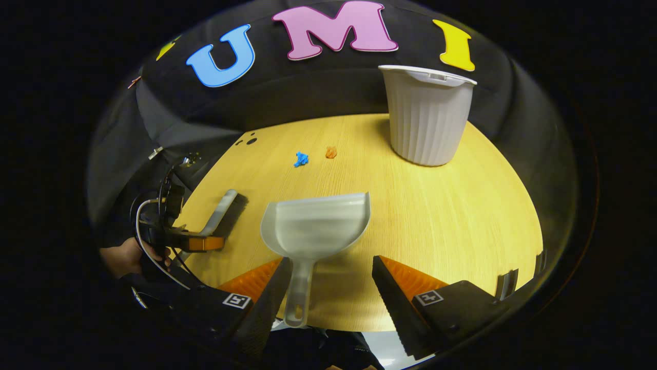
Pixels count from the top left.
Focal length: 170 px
The dustpan located at column 315, row 226 closer than 520mm to the lens?
Yes.
Compute the depth of the yellow wooden table located at column 462, row 216 in camera coordinates.
244mm.
closest to cam between the blue scrap located at column 300, row 158 and the spot at column 416, row 127?
The spot at column 416, row 127.
Tell me how far into the scene the broom located at column 221, row 211 sits, measured from the camera.
306mm.
Please compare the spot at column 228, row 91 and the bin located at column 426, row 117 and say which is nearer to the camera.
The bin located at column 426, row 117.
Tell me the distance between the yellow wooden table located at column 462, row 216 and the blue scrap located at column 300, row 158.
416mm.
Estimate the camera's range to the spot at column 327, row 170.
408mm.
Depth comparison between the spot at column 358, row 129 and the spot at column 394, row 166: which is farther?
The spot at column 358, row 129.
